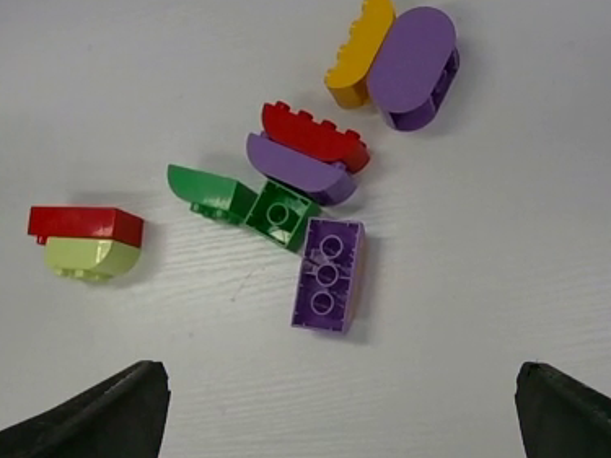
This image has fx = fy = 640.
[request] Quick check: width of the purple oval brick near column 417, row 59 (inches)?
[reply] About 1.7 inches.
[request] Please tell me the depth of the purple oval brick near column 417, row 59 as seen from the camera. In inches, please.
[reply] About 13.9 inches.
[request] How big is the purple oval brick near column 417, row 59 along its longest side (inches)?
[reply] I'd say 2.6 inches.
